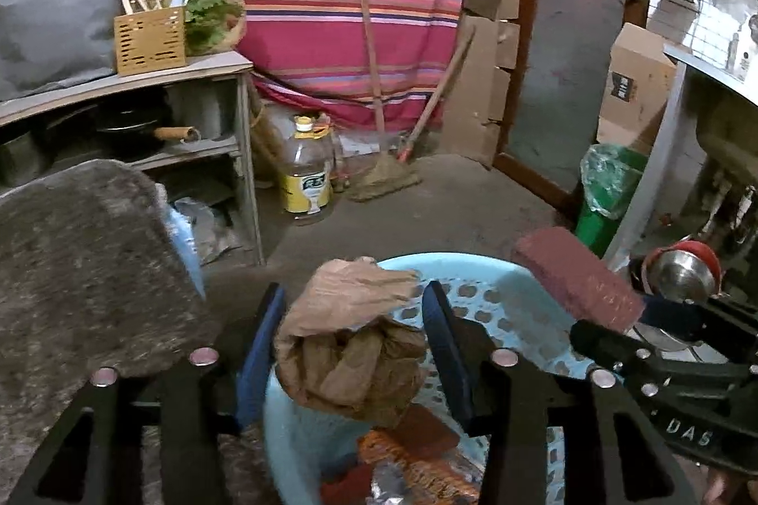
- Measure the width of the oil bottle from the image. Tell me briefly.
- About 150 millimeters, judging by the image.
- the depth at the broom? Answer in a sentence.
- It's 1314 millimeters away.
- Can you estimate how long the oil bottle is? Tell me briefly.
- Around 345 millimeters, longest side.
- Would you say the light blue perforated basket or the oil bottle is farther from the camera? Tell me briefly.
- Looks like the oil bottle.
